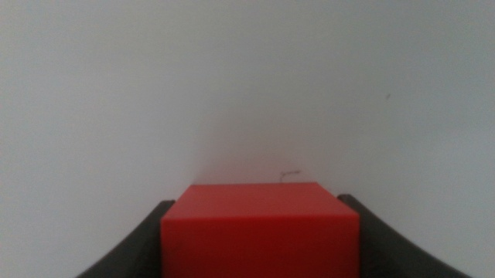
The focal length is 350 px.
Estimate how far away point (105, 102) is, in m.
0.149
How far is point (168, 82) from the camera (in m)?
0.149
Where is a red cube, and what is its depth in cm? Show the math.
Pixel: (272, 230)
Opposite edges: (161, 230), (358, 230)
Apparent size = 358 - 161 = 197 px
Real size ≈ 5.4 cm
Distance = focal length · real size / apparent size = 350 · 5.4 / 197 = 9.6 cm
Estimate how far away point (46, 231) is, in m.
0.151
